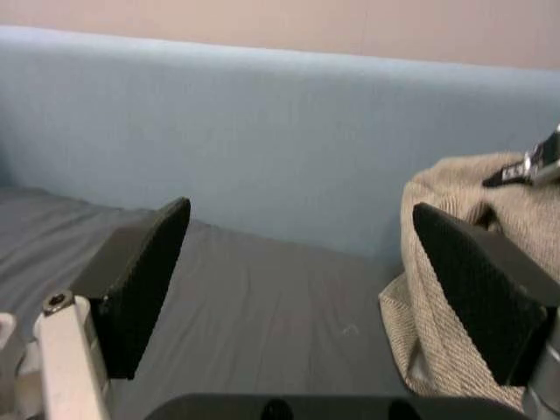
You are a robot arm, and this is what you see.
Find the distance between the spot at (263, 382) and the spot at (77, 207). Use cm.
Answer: 64.0cm
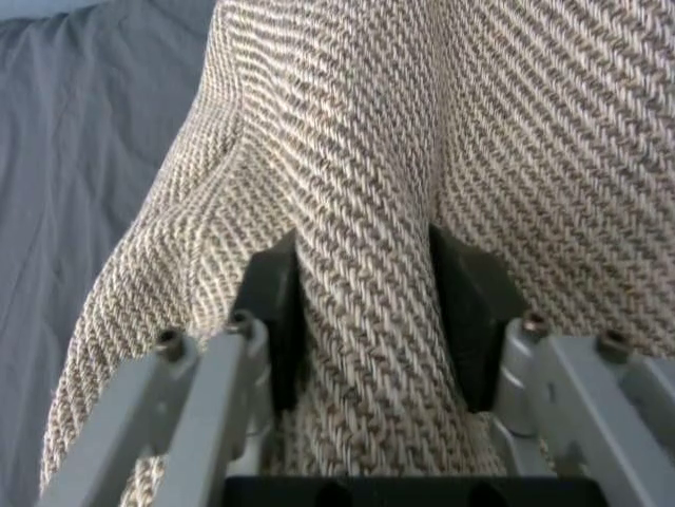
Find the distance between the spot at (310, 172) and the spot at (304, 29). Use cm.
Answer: 4.9cm
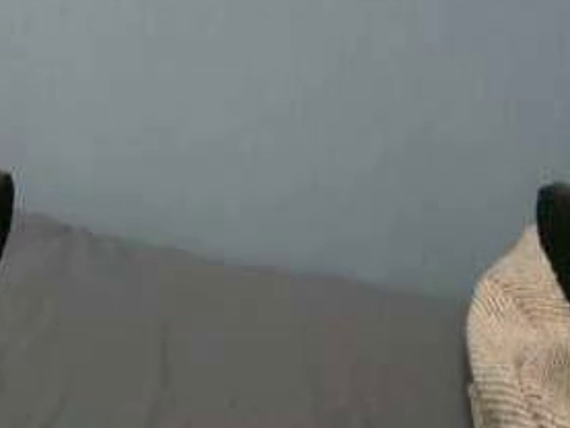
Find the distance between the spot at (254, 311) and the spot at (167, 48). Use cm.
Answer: 24.4cm
